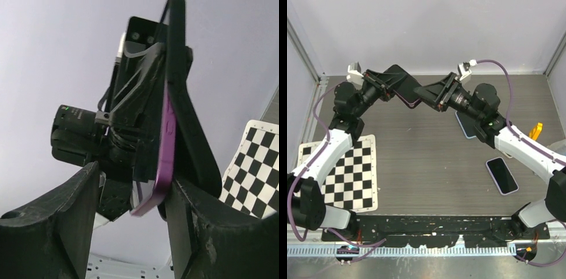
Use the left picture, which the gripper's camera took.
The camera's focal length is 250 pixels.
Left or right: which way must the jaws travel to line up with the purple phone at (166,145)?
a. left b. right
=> b
